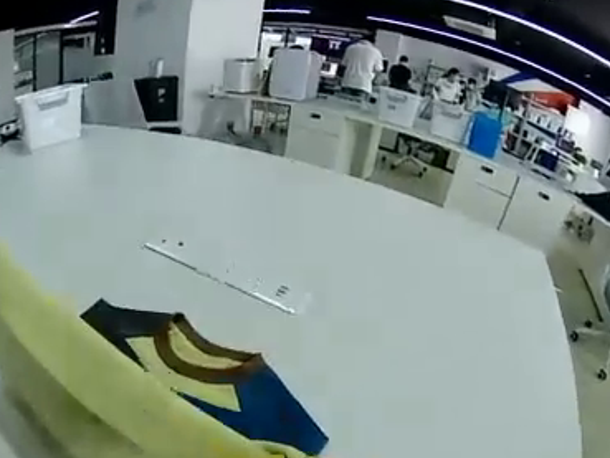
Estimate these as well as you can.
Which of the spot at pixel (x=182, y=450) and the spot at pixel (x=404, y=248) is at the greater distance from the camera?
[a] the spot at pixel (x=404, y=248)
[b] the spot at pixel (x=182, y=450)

a

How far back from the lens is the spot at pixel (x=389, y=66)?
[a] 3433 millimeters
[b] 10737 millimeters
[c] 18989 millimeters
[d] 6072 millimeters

d

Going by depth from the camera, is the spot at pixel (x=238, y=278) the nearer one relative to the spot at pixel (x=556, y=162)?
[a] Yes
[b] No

a

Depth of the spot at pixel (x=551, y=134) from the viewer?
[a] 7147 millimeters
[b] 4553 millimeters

b

